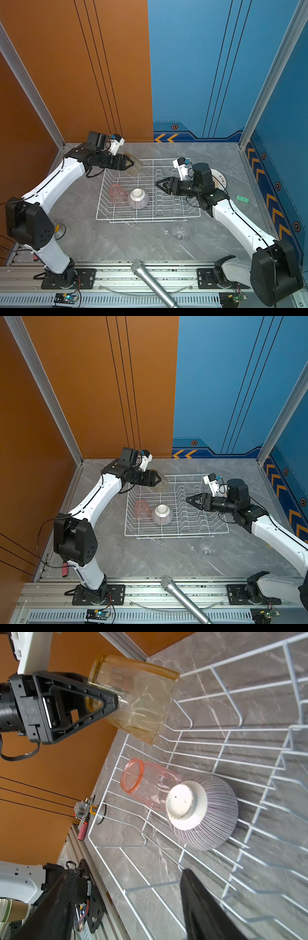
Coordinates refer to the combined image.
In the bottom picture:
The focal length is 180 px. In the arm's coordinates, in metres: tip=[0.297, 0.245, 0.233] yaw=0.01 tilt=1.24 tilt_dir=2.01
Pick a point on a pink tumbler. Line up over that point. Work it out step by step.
Pink tumbler: pixel (144, 783)
Where the gripper would land: (271, 888)
Offset right in the image ≈ -0.107 m
Offset up in the image ≈ 0.148 m
Image right, in the arm's axes = (cos(yaw), sin(yaw)) = (cos(0.01), sin(0.01)) = (1.000, 0.010)
Image up, in the arm's axes = (-sin(yaw), cos(yaw)) = (-0.010, 1.000)
Move = offset right · image right + offset up · image up = -0.107 · (1.000, 0.010) + 0.148 · (-0.010, 1.000) = (-0.108, 0.147) m
New position = tip + move = (0.297, 0.245) + (-0.108, 0.147) = (0.189, 0.392) m
Distance to move = √((-0.108)² + 0.147²) = 0.182 m
Lined up before moving (within 0.02 m)? 0.182 ≥ 0.02, so no
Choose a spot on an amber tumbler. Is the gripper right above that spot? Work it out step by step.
Amber tumbler: pixel (133, 702)
Where the gripper would land: (271, 888)
Offset right in the image ≈ -0.010 m
Offset up in the image ≈ 0.161 m
Image right, in the arm's axes = (cos(yaw), sin(yaw)) = (cos(0.01), sin(0.01)) = (1.000, 0.010)
Image up, in the arm's axes = (-sin(yaw), cos(yaw)) = (-0.010, 1.000)
Move = offset right · image right + offset up · image up = -0.010 · (1.000, 0.010) + 0.161 · (-0.010, 1.000) = (-0.012, 0.161) m
New position = tip + move = (0.297, 0.245) + (-0.012, 0.161) = (0.285, 0.406) m
Distance to move = √((-0.012)² + 0.161²) = 0.161 m
Lined up (within 0.02 m)? 0.161 ≥ 0.02, so no
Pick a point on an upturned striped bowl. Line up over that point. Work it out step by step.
Upturned striped bowl: pixel (205, 811)
Where the gripper would land: (271, 888)
Offset right in the image ≈ -0.026 m
Offset up in the image ≈ 0.081 m
Image right, in the arm's axes = (cos(yaw), sin(yaw)) = (cos(0.01), sin(0.01)) = (1.000, 0.010)
Image up, in the arm's axes = (-sin(yaw), cos(yaw)) = (-0.010, 1.000)
Move = offset right · image right + offset up · image up = -0.026 · (1.000, 0.010) + 0.081 · (-0.010, 1.000) = (-0.027, 0.081) m
New position = tip + move = (0.297, 0.245) + (-0.027, 0.081) = (0.270, 0.326) m
Distance to move = √((-0.027)² + 0.081²) = 0.085 m
Lined up before moving (within 0.02 m)? 0.085 ≥ 0.02, so no
